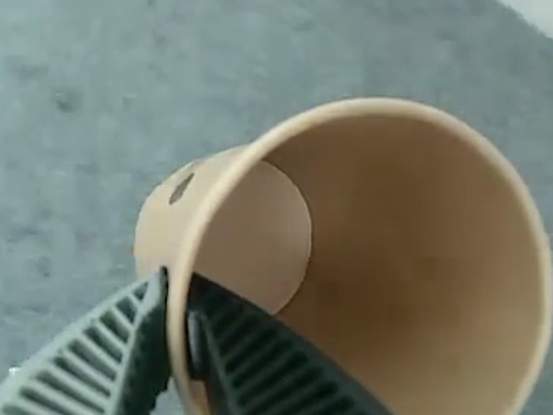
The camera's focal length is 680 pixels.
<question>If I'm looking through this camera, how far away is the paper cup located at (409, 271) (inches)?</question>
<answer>7.3 inches</answer>
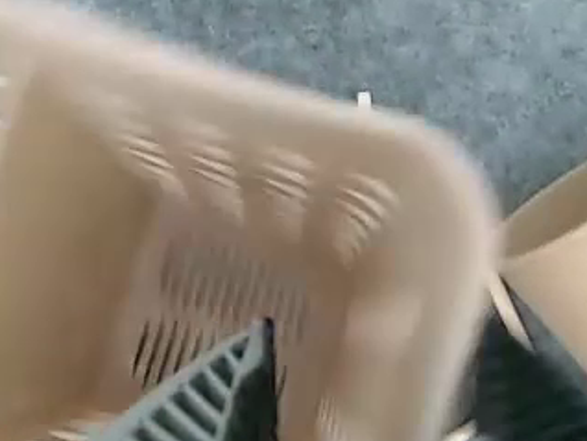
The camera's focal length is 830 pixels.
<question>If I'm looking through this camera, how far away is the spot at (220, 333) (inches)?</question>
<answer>10.2 inches</answer>
